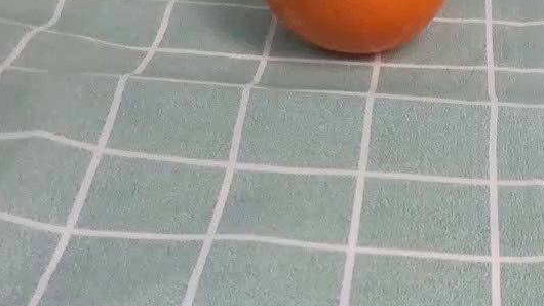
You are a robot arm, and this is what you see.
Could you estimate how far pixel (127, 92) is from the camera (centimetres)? 38.2 cm
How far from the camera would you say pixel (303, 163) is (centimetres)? 34.6 cm
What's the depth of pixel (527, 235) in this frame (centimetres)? 31.1 cm
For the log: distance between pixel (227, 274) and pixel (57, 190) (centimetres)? 7.4 cm
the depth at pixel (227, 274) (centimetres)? 30.3 cm
